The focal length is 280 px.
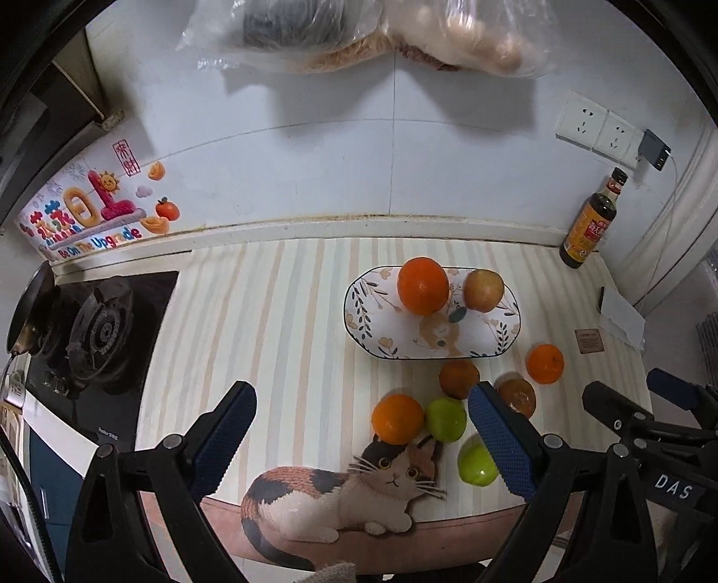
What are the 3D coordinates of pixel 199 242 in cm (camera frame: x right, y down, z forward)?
(-34.6, -13.5, 51.1)

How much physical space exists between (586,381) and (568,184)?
360 millimetres

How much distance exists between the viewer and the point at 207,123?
30.2 cm

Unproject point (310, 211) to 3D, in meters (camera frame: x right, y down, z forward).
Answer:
(-0.092, -0.171, 0.476)

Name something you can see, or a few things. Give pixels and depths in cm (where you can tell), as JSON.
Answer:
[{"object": "floral oval plate", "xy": [372, 327], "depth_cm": 41.1}, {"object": "red-yellow apple", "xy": [483, 289], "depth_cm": 37.6}, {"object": "gas stove", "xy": [90, 337]}]

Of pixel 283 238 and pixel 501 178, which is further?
pixel 283 238

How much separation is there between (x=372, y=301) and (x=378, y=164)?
21.7 centimetres

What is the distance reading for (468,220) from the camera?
0.479 metres

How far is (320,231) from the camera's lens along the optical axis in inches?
19.86

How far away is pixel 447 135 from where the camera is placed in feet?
1.104

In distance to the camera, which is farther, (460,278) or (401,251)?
(401,251)

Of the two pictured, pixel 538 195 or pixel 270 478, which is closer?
pixel 270 478

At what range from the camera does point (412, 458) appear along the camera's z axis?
31.9cm

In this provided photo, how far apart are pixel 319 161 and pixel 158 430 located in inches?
20.12

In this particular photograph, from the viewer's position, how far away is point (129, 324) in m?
0.415

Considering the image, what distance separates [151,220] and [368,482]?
64.7cm

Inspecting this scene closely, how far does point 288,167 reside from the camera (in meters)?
0.393

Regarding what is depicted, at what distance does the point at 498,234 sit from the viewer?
0.493 meters
